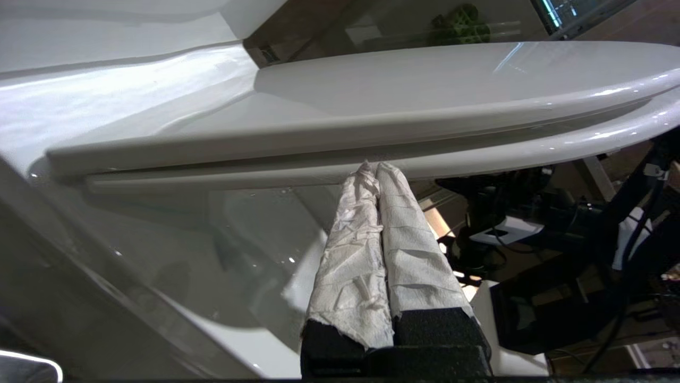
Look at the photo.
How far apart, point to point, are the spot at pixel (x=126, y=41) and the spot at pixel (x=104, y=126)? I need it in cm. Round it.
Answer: 9
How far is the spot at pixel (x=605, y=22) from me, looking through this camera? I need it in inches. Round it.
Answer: 57
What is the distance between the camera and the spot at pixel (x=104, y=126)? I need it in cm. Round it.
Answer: 33
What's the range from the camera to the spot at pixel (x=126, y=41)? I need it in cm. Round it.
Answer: 34
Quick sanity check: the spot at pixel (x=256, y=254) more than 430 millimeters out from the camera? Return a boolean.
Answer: True
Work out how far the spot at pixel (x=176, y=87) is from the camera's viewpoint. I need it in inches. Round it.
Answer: 17
